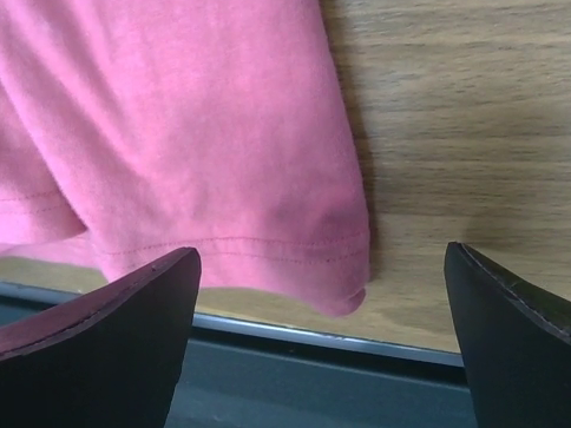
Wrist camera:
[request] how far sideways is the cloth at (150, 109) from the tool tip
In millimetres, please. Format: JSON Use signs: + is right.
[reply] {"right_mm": -63}
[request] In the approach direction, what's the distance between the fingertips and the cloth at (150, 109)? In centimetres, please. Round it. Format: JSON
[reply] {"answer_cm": 5}
